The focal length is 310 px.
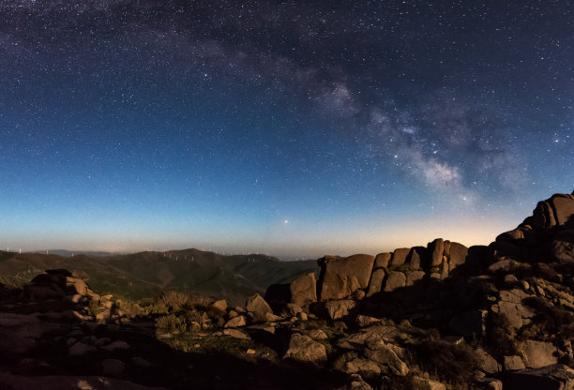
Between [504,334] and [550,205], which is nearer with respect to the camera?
[504,334]

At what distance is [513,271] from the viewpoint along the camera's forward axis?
17578 mm

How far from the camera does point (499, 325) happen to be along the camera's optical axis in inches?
514

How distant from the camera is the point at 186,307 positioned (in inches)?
664

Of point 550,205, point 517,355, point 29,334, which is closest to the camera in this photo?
point 29,334

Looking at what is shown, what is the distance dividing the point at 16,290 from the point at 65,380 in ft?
53.9

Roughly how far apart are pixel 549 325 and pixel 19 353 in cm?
1899

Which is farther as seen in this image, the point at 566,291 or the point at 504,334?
the point at 566,291

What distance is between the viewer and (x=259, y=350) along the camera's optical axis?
11.7 meters

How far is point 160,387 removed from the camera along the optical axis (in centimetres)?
757

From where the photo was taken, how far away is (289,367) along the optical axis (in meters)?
10.3

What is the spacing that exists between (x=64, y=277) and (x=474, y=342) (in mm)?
24398

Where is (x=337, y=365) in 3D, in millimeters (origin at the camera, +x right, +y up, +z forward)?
(1637, -5554, 10164)

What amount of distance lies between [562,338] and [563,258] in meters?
7.67

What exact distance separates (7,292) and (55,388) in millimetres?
16272

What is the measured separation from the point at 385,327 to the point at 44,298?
18496 mm

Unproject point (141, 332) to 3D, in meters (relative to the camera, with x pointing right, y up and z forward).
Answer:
(-5.86, -5.52, 12.52)

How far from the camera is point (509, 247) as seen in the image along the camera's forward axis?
21359 millimetres

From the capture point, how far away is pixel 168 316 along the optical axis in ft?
47.0

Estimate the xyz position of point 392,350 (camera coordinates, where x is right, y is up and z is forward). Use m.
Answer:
(3.67, -5.39, 10.82)

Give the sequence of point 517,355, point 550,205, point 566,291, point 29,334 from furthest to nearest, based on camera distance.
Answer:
point 550,205 > point 566,291 > point 517,355 > point 29,334

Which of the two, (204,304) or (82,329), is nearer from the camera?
(82,329)

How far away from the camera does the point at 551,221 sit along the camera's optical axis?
954 inches
